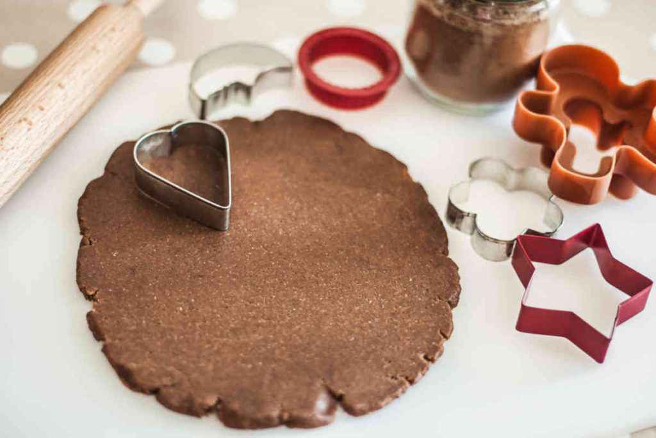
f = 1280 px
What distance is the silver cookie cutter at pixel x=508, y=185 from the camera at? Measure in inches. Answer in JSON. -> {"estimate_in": 30.7}
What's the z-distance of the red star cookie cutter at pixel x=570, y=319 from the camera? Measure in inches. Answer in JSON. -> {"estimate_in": 27.6}
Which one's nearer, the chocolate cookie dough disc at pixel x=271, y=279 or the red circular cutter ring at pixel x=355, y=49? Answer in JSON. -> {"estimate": "chocolate cookie dough disc"}
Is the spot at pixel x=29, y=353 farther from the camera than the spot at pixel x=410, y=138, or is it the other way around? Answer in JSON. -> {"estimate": "spot at pixel x=410, y=138"}
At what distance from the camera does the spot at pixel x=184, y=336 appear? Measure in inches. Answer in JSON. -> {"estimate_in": 27.0}
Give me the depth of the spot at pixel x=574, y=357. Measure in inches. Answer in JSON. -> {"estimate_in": 28.0}
